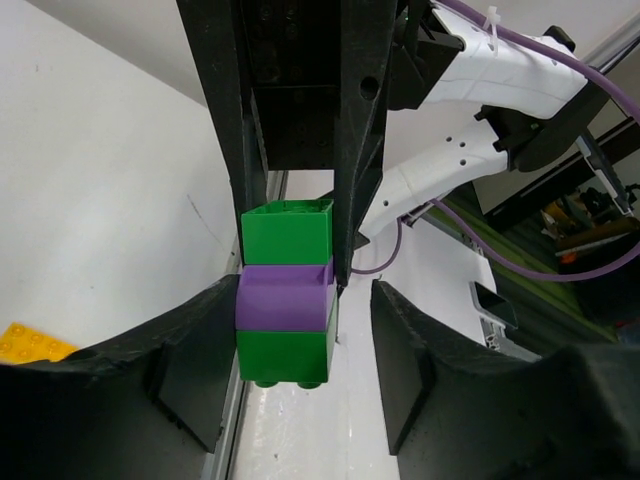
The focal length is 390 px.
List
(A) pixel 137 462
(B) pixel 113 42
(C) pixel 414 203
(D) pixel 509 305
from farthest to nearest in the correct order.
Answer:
1. (D) pixel 509 305
2. (B) pixel 113 42
3. (C) pixel 414 203
4. (A) pixel 137 462

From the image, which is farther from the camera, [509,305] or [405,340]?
[509,305]

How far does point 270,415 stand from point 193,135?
17.47 inches

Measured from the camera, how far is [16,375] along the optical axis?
0.042 m

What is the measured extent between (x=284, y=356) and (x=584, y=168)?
11.613 ft

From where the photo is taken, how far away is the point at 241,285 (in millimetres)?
138

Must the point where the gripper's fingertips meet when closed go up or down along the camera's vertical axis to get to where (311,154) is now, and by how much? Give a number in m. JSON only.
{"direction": "up", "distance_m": 0.064}

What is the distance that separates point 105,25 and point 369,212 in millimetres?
544

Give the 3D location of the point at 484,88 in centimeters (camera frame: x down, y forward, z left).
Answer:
(-13.3, 33.4, -14.1)

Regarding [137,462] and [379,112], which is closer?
[137,462]

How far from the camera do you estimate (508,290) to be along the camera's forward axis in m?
2.975

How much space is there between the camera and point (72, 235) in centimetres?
43.8

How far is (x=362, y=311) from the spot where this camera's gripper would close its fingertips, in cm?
51.7

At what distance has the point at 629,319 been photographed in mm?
3444

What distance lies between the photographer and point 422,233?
902 millimetres

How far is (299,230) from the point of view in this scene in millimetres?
143

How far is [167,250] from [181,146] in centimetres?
19.5

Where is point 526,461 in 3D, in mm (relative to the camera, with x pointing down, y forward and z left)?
(25, 44, -23)

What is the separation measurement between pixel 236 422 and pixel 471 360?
0.426 meters

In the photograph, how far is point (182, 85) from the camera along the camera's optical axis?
27.79 inches

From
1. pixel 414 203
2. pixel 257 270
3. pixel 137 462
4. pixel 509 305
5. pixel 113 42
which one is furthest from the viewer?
pixel 509 305

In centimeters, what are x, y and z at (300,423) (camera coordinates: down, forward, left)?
(21.8, 47.4, 2.4)

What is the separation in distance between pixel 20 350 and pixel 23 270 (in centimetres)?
9.2

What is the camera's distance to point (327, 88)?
181 millimetres

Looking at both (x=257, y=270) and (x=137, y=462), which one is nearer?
(x=137, y=462)

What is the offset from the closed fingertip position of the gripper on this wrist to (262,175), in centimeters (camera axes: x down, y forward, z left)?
(-4.9, 3.9, 2.2)

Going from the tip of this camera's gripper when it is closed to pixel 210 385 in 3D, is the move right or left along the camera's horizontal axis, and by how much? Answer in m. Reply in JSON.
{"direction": "left", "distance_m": 0.025}
